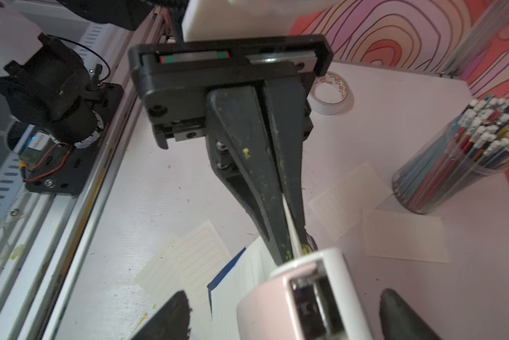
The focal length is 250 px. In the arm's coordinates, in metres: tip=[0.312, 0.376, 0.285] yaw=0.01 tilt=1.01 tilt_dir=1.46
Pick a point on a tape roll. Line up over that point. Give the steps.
Tape roll: pixel (327, 108)
Where the gripper would land: (288, 304)
Gap right in the picture: about 0.122 m
Gap up in the picture: about 0.331 m
Picture right, in the arm's axes = (cos(yaw), sin(yaw)) = (cos(0.01), sin(0.01)) = (1.000, 0.010)
Picture up, in the arm's axes = (-sin(yaw), cos(yaw)) = (-0.010, 1.000)
Move = gap right * picture right + gap up * picture up = 0.122 * (1.000, 0.010) + 0.331 * (-0.010, 1.000) = (0.119, 0.332) m
Target = tip + move = (0.312, 0.376) + (0.119, 0.332) = (0.431, 0.708) m
Length of the move = sqrt(0.119^2 + 0.332^2) = 0.353 m
Already lined up (within 0.02 m)? 0.353 >= 0.02, so no
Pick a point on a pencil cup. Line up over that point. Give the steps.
Pencil cup: pixel (441, 170)
Where the gripper would land: (288, 304)
Gap right in the picture: about 0.246 m
Gap up in the picture: about 0.166 m
Picture right, in the arm's axes = (cos(yaw), sin(yaw)) = (cos(0.01), sin(0.01)) = (1.000, 0.010)
Picture up, in the arm's axes = (-sin(yaw), cos(yaw)) = (-0.010, 1.000)
Move = gap right * picture right + gap up * picture up = 0.246 * (1.000, 0.010) + 0.166 * (-0.010, 1.000) = (0.244, 0.168) m
Target = tip + move = (0.312, 0.376) + (0.244, 0.168) = (0.556, 0.544) m
Length of the move = sqrt(0.244^2 + 0.168^2) = 0.296 m
Already lined up (within 0.02 m)? 0.296 >= 0.02, so no
